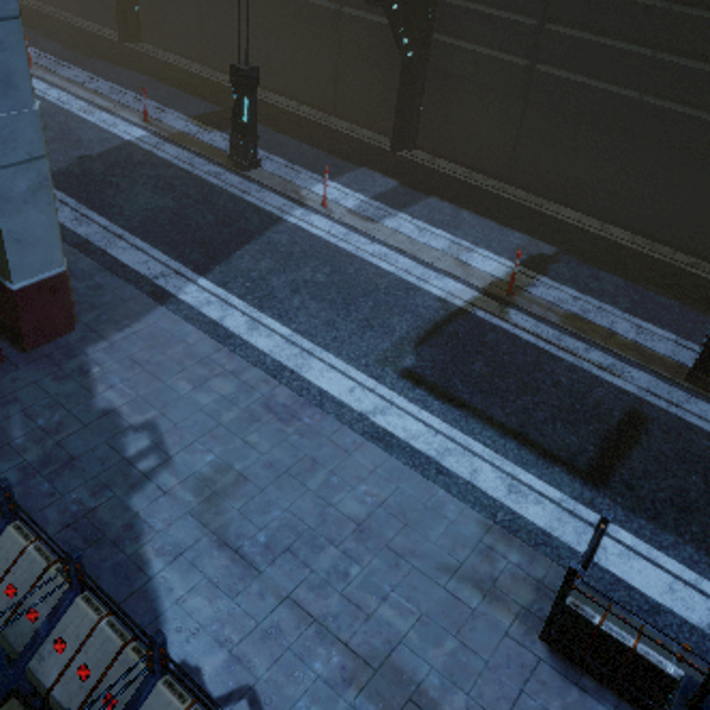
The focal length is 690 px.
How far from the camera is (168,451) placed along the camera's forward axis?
30.7 ft

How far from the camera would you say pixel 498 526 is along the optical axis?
8.86 meters

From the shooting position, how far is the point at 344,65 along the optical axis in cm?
1908

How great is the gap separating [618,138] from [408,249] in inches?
227

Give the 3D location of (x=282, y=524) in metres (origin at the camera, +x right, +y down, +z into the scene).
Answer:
(-0.86, 2.01, 8.62)

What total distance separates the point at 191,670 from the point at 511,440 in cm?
517

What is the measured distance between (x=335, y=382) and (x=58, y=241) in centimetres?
453

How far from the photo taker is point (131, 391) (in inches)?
401

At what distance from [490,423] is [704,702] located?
5.73m

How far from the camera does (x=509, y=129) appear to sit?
54.9 feet

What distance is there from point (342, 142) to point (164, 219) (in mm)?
6363

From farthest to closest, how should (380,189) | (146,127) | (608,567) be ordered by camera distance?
(146,127) > (380,189) > (608,567)

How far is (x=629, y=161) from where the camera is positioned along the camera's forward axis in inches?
598

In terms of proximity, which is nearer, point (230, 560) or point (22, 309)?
point (230, 560)

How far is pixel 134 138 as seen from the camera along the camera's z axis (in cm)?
1729

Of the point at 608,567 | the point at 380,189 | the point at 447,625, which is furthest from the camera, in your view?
the point at 380,189

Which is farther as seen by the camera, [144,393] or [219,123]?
[219,123]

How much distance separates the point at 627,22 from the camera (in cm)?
1363

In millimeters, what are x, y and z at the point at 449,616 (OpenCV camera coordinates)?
(1064, 2845, 7864)

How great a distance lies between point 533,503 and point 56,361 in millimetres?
7179

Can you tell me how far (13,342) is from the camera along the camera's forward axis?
10.6 m

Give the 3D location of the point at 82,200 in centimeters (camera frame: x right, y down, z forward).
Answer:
(-570, -331, 1448)

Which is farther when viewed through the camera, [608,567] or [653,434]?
[653,434]
